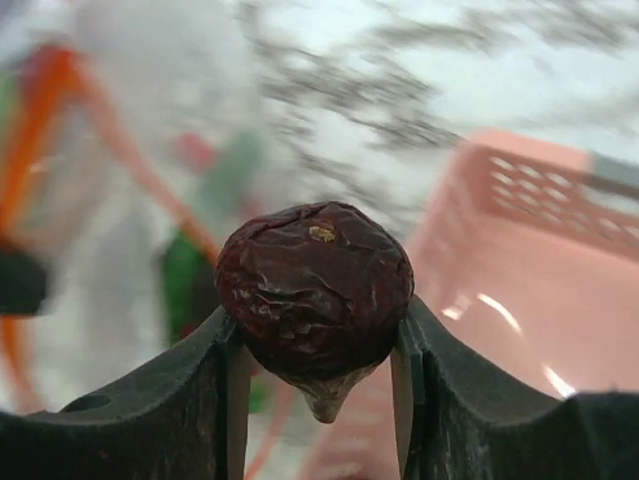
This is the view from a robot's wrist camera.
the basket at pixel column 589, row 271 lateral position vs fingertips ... 15.1 cm right
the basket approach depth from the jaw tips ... 9.4 cm
